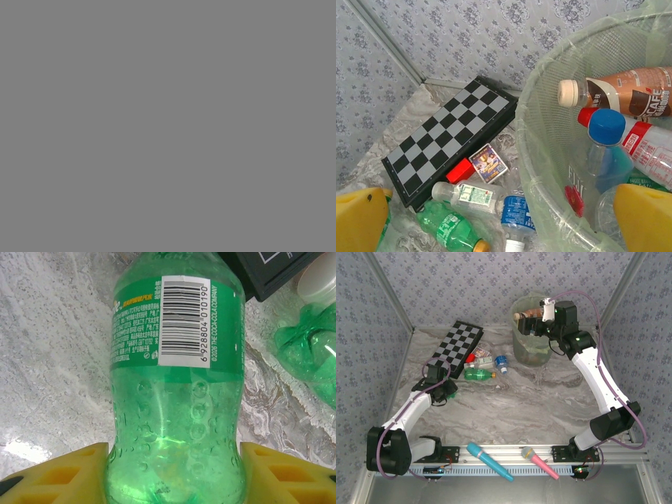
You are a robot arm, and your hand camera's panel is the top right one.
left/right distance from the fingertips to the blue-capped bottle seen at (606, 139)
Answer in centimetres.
right by 9.9 centimetres
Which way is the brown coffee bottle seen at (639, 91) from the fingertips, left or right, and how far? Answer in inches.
right by 6.1 inches
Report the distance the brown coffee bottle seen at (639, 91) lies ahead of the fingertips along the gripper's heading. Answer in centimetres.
approx. 16.5 centimetres
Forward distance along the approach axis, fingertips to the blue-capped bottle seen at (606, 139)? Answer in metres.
approx. 0.110 metres
